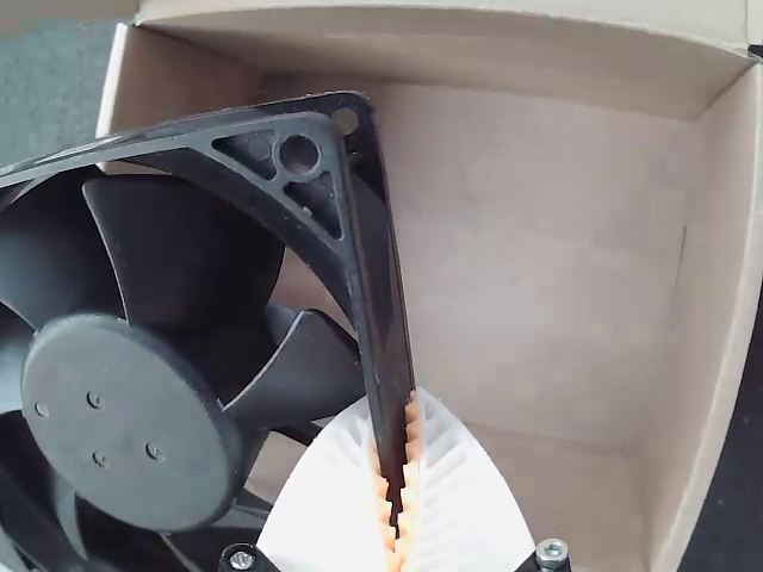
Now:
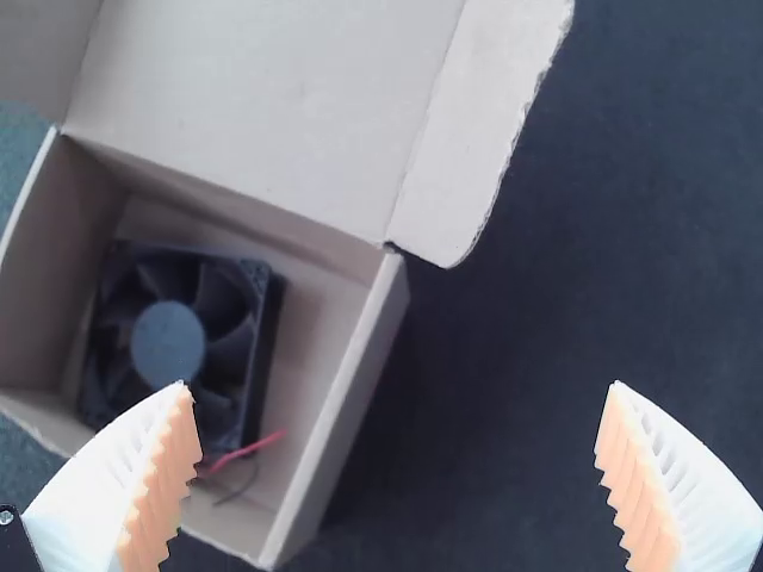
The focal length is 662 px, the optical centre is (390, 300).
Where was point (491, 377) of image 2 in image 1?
out of view
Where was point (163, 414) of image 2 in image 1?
moved
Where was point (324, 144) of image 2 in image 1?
out of view
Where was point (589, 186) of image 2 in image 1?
out of view
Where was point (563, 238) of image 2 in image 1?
out of view
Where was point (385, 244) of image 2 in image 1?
[751, 51]
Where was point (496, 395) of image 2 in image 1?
out of view
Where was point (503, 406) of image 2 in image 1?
out of view
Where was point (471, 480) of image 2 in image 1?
out of view
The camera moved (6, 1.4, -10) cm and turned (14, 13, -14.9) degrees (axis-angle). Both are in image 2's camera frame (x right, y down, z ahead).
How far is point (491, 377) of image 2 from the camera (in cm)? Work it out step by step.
In image 1: out of view, so can't triangulate
Estimated depth ≈ 31.1 cm
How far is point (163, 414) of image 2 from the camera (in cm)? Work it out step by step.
In image 1: it moved, so can't triangulate
Estimated depth ≈ 12.0 cm
